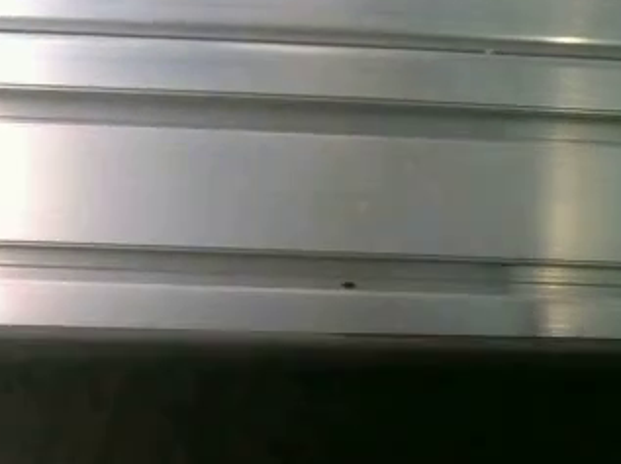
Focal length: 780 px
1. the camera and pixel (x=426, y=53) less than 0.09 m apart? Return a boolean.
False
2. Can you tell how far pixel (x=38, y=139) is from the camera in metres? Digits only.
0.202
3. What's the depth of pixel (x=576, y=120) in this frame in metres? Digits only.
0.210
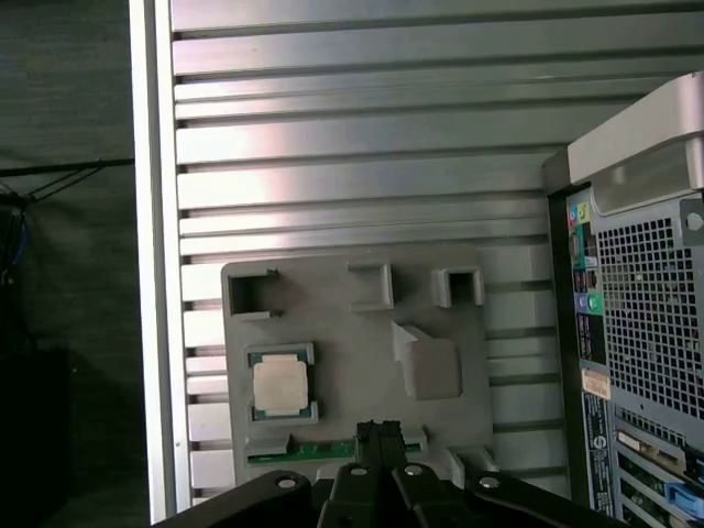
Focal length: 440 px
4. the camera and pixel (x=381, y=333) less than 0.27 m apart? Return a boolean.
False
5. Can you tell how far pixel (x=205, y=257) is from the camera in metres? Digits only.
0.379
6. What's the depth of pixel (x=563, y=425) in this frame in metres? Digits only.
0.368
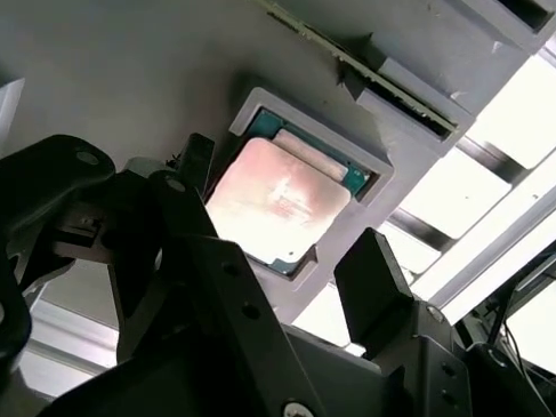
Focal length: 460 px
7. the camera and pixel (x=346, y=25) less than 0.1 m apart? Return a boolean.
False
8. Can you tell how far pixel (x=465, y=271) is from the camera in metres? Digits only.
0.211
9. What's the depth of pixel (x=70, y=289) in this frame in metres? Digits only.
0.197
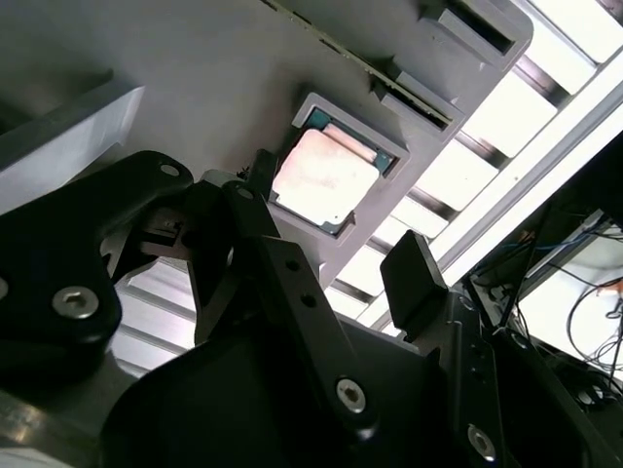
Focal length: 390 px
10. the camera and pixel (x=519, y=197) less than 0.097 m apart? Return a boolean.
False
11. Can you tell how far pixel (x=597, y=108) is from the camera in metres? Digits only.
0.192
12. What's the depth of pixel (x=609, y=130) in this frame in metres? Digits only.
0.198
